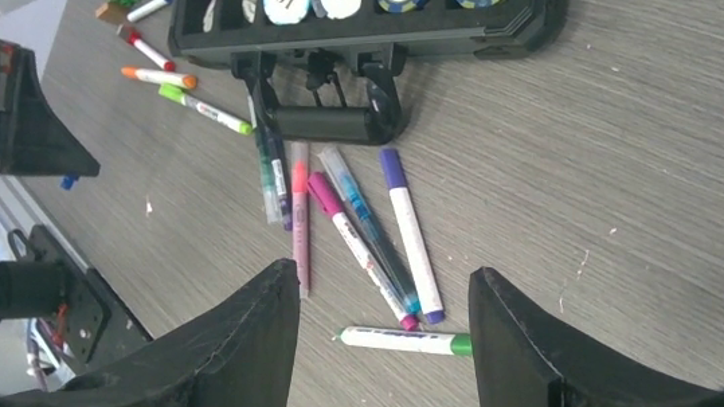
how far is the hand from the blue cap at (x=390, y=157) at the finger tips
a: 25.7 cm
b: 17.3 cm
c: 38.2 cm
a
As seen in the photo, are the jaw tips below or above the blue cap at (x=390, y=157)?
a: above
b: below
b
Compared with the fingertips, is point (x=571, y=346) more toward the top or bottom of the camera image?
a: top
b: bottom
b
